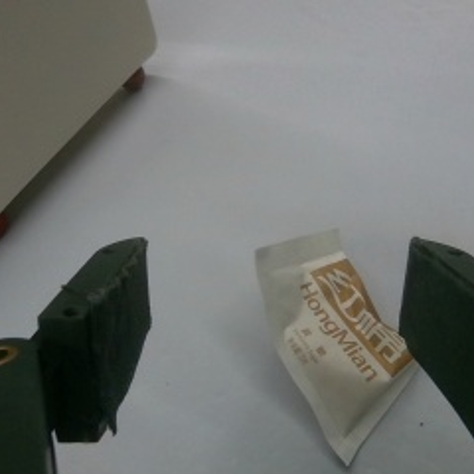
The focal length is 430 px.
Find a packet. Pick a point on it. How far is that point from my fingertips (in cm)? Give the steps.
Where the fingertips would meet: pixel (270, 261), depth ≈ 11.2 cm
Packet: pixel (346, 356), depth ≈ 13.3 cm
Ahead = object depth − fingertip depth = 13.3 − 11.2 = 2.1 cm
Right of the fingertips ≈ 2.5 cm
Down from the fingertips ≈ 3.1 cm
Straight-line distance = √(ahead² + right² + down²) = √(2.1² + 2.5² + 3.1²) = 4.5 cm
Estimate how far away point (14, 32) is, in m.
0.169
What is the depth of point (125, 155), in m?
0.225
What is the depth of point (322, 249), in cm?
15.6
